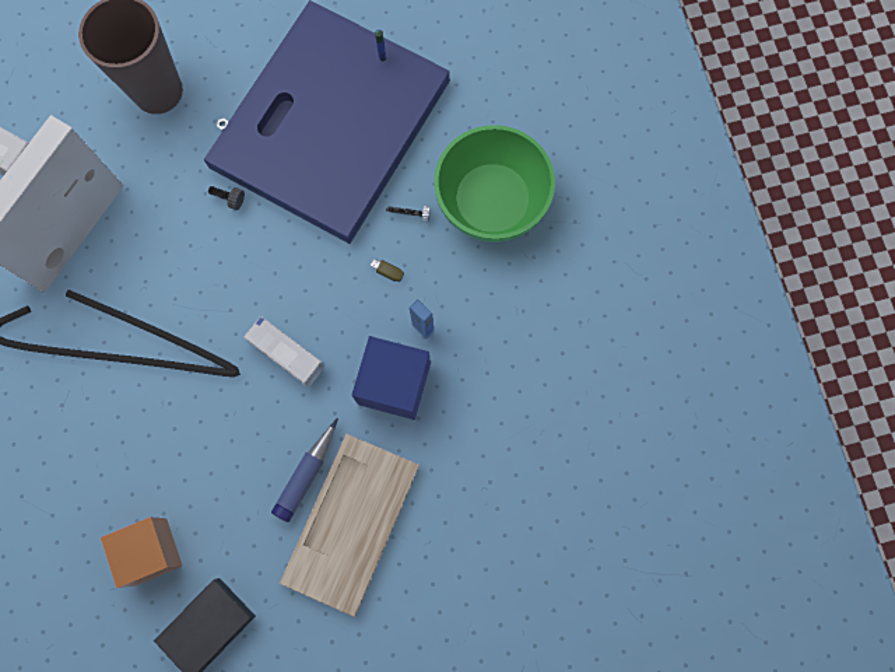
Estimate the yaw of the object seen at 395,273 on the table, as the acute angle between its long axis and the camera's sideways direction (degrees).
28
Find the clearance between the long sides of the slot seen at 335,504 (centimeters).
2.3
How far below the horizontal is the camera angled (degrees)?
77
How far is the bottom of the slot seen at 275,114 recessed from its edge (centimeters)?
1.6
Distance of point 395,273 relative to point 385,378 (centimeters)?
11.2
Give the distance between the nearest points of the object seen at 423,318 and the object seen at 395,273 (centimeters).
3.8
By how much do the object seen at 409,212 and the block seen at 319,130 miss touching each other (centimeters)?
1.3
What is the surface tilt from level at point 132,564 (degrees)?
0
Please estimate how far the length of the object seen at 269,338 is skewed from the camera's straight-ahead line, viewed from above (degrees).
51
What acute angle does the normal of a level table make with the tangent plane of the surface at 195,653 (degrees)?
90
